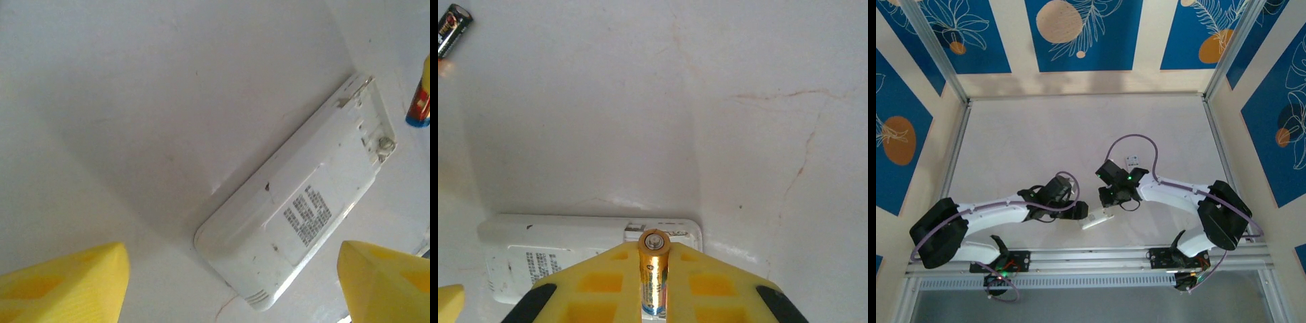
Relative to my fingers, the remote @ (299, 208) is on my right.
The remote @ (299, 208) is at a depth of 12.6 cm.
